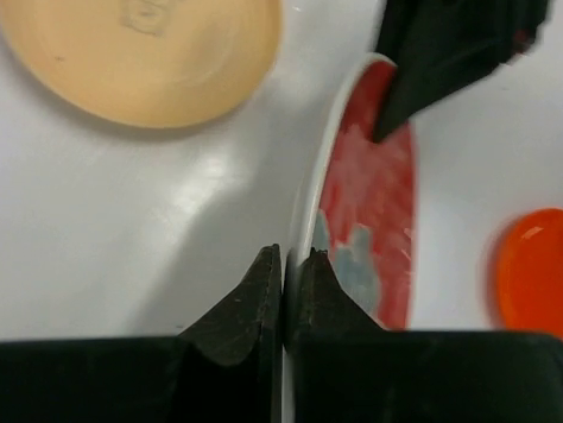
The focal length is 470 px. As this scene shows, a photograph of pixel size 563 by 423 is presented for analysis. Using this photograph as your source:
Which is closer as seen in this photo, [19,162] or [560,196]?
[19,162]

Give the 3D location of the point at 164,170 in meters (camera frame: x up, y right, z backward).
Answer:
(0.031, -0.086, -0.354)

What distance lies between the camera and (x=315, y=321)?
0.292 ft

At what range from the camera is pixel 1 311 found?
12.41 inches

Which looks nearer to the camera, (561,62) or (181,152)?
(181,152)

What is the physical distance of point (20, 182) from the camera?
326 mm

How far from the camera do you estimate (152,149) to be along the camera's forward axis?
35.3 centimetres

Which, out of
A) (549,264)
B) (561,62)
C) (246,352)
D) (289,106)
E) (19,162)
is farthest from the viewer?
(561,62)

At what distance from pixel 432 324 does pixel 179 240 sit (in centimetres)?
23.0

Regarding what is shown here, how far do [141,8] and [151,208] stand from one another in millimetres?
152

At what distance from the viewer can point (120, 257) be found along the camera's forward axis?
0.339m

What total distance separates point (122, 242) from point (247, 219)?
0.301 feet

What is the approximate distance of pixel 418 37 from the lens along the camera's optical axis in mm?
216

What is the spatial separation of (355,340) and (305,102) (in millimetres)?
373

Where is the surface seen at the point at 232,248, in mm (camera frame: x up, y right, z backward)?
(-29, -37, -362)

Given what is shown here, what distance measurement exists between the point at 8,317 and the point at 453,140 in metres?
0.385

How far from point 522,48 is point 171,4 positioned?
0.260 meters

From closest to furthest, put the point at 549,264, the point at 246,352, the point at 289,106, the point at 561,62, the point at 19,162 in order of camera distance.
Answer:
the point at 246,352, the point at 19,162, the point at 289,106, the point at 549,264, the point at 561,62

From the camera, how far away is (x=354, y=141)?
228 millimetres

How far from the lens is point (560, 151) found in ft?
1.560

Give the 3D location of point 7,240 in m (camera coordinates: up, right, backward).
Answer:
(-0.019, -0.180, -0.321)

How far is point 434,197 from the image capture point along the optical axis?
42.0 centimetres

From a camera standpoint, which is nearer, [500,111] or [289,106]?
[289,106]
